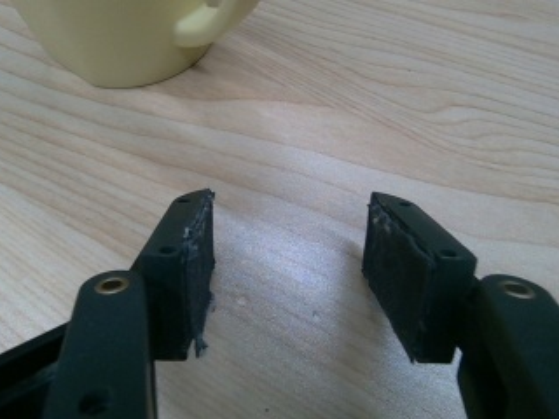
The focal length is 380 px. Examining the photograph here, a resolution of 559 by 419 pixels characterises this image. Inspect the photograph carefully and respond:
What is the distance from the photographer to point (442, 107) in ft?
0.48

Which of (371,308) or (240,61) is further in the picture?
(240,61)

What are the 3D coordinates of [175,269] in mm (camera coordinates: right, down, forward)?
(-19, 11, 68)

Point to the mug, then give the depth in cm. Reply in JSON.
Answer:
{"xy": [117, 41], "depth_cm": 12.2}

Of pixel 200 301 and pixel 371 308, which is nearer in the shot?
pixel 200 301

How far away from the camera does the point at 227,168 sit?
0.414 ft

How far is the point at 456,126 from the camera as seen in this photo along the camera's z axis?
141 millimetres

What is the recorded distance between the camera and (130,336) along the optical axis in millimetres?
54

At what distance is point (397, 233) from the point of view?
0.267 ft

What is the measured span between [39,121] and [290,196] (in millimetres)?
95

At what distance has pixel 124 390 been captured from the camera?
0.151ft

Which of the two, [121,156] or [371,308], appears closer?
[371,308]

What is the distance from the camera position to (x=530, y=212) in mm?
124

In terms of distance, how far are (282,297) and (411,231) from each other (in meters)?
0.04

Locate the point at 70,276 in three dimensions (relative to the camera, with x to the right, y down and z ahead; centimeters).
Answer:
(-6.0, 1.9, 10.5)

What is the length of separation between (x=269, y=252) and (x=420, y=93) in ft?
0.29

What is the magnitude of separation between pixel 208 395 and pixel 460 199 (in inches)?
3.76

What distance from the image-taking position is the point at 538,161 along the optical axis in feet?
0.44
